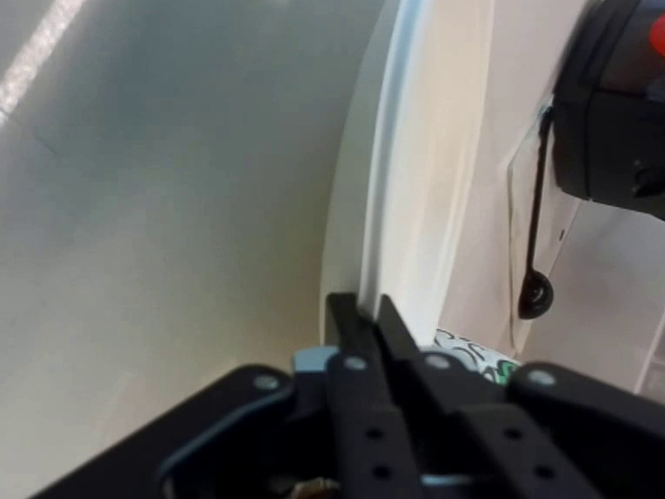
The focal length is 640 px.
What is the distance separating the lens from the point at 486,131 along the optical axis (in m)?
0.391

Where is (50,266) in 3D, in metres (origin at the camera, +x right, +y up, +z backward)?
(-0.070, -0.004, -0.150)

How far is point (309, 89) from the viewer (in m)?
0.224

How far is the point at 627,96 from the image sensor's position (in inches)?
18.30

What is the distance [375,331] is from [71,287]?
78 millimetres

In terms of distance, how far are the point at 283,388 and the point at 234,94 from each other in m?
0.106

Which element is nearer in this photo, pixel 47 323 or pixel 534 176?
pixel 47 323

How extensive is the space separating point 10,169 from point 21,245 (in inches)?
0.72

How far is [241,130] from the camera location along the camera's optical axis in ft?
0.652

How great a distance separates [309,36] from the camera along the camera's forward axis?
0.215 metres

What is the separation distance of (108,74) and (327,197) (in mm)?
120

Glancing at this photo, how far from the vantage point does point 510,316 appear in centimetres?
57.8

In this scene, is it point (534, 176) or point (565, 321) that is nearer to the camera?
point (534, 176)

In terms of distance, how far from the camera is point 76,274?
0.516ft

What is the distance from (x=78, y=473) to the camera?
91 millimetres

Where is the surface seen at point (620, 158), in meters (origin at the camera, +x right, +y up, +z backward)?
(0.208, 0.066, -0.501)

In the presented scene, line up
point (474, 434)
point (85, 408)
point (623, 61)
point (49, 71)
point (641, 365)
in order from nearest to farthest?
point (474, 434) < point (49, 71) < point (85, 408) < point (623, 61) < point (641, 365)
